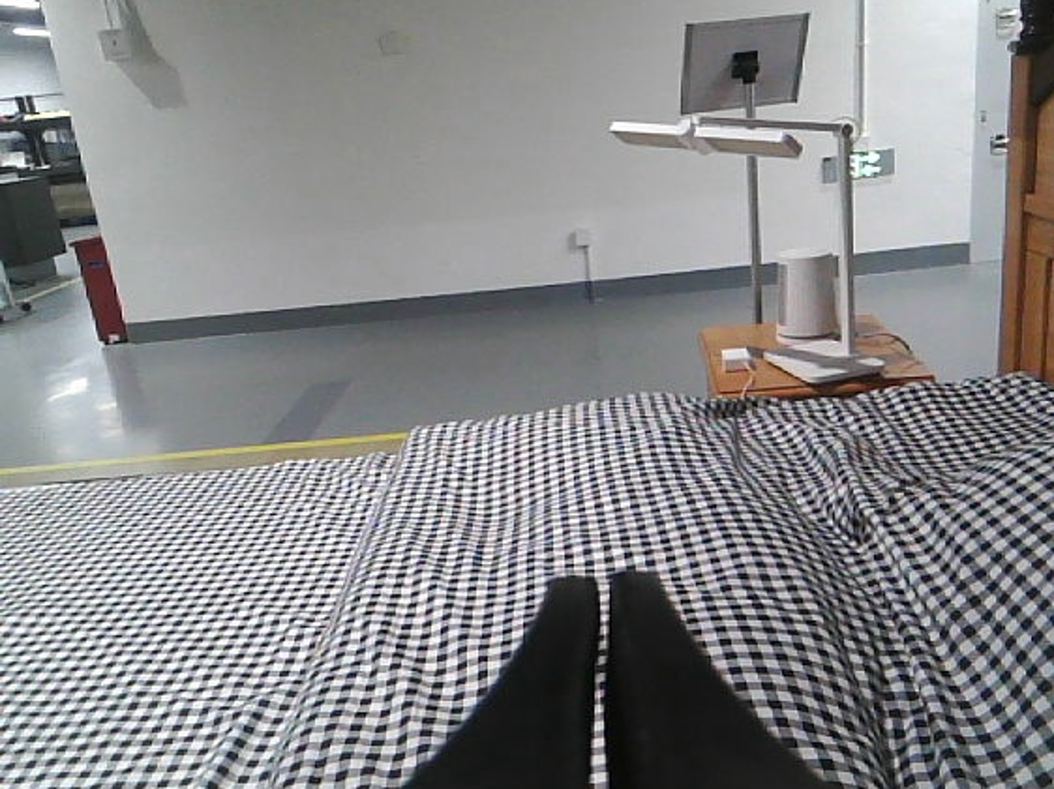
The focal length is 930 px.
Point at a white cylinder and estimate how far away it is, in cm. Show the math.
Pixel: (807, 270)
Edges: (806, 250), (806, 338)
Size in the image = 338 - 250 = 88 px
Actual size ≈ 18.2 cm
Distance from the camera = focal length × actual size / size in the image = 930 × 18.2 / 88 = 192.3 cm
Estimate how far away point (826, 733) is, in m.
0.680
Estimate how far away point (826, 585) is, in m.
0.911
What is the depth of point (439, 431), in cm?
145.5
